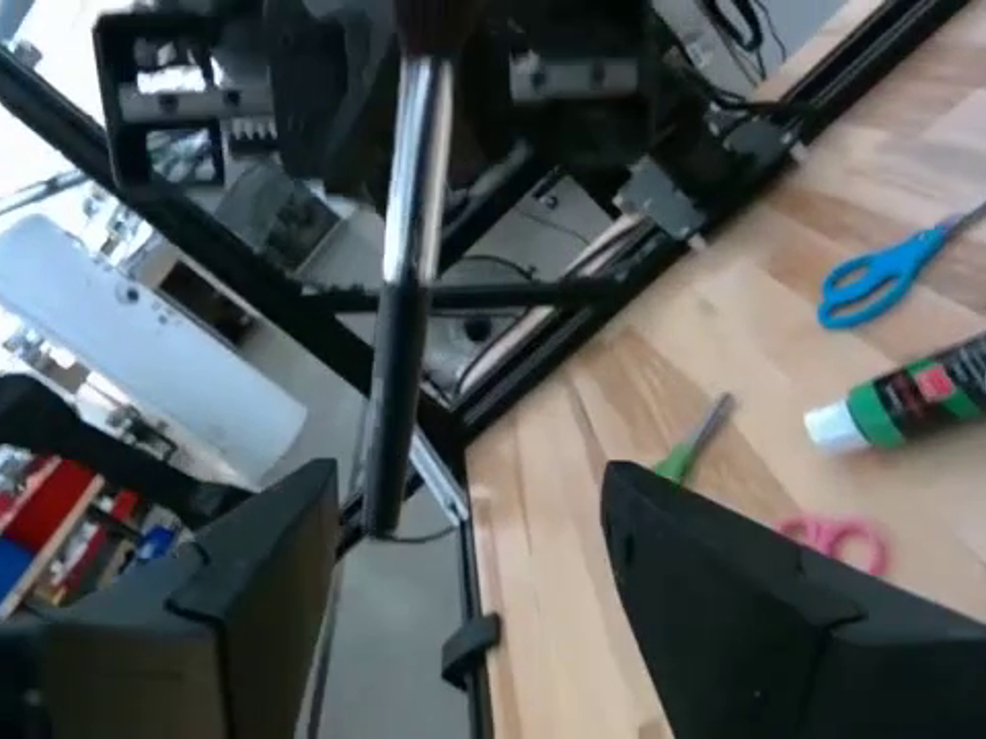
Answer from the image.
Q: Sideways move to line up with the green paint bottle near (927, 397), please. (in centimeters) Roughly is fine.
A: 23 cm to the right
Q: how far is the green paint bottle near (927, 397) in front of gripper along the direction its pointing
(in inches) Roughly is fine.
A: 7 in
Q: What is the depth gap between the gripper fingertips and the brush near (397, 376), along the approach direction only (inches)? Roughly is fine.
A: 2 in
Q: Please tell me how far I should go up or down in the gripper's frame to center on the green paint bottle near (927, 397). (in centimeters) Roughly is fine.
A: 6 cm down
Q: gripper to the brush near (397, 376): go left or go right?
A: Left
